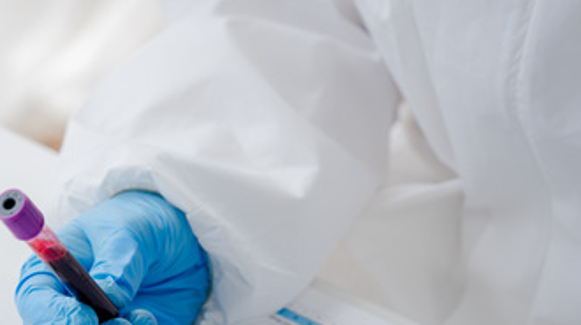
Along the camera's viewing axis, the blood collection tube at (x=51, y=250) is 66 cm out.
